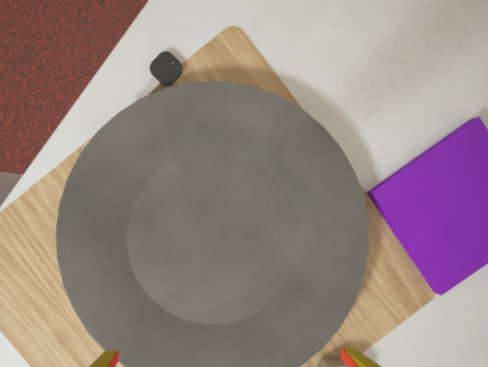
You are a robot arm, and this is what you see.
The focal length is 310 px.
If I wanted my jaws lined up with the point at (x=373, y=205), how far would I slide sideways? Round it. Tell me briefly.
Maybe 13 centimeters right.
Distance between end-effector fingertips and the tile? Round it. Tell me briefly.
roughly 23 centimeters
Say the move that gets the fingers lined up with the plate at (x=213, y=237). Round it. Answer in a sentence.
1 centimeter left and 4 centimeters up should do it.
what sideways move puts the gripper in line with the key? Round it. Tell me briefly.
5 centimeters left.
